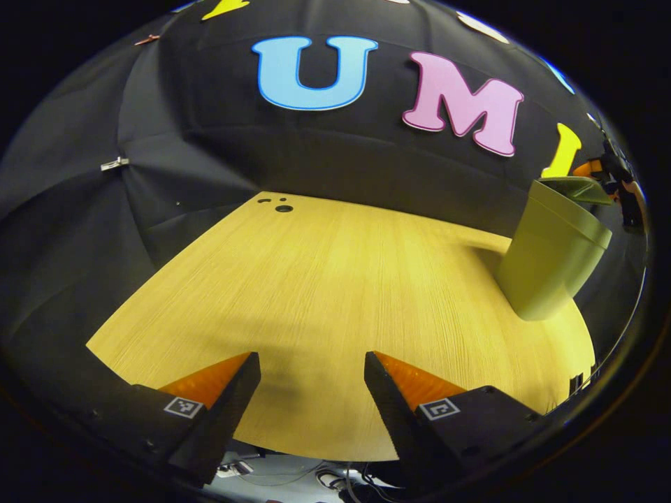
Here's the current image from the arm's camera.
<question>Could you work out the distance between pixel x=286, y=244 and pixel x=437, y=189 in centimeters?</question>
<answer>49.9</answer>
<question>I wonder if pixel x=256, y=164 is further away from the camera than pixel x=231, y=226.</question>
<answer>Yep</answer>
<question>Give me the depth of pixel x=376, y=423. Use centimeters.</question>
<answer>18.5</answer>
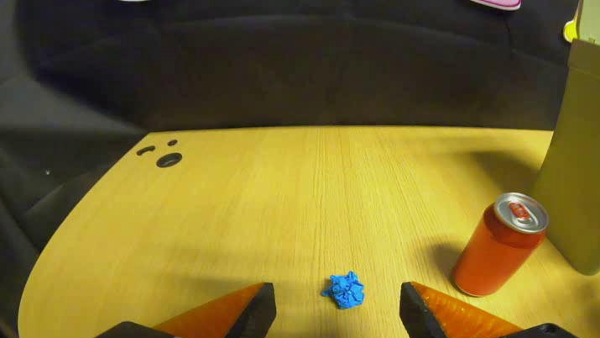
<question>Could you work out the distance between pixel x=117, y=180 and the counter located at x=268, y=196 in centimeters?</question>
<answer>32.4</answer>
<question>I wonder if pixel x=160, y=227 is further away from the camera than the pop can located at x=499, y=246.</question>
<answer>Yep</answer>
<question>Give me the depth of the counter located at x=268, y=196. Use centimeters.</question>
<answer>38.6</answer>
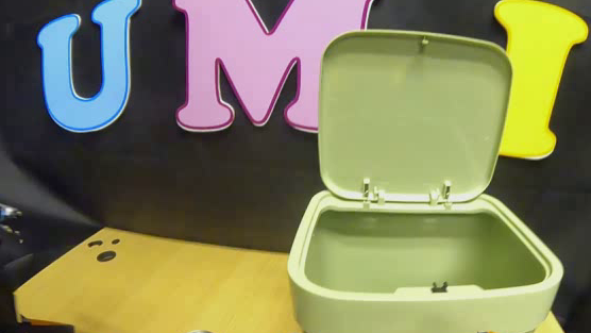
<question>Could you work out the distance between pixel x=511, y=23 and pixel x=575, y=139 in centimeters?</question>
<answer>25.3</answer>
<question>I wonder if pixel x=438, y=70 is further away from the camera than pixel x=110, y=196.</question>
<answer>Nope</answer>
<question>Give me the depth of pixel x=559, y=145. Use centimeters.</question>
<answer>44.7</answer>
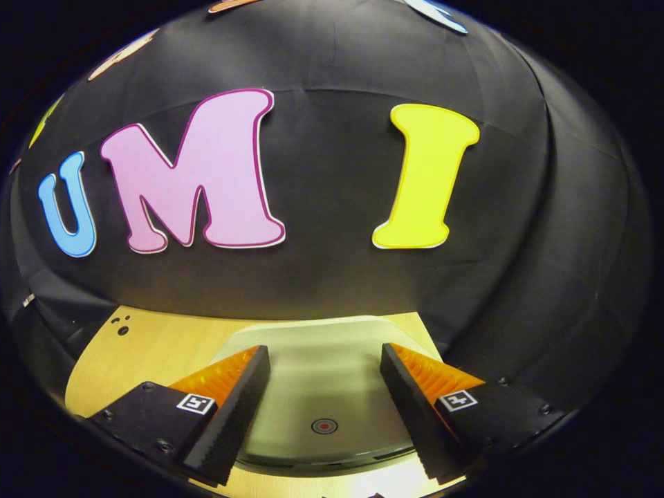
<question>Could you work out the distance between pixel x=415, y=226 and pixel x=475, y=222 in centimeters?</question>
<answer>14.2</answer>
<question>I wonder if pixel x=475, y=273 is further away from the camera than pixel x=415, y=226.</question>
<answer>Yep</answer>
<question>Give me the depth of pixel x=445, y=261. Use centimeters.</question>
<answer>44.0</answer>
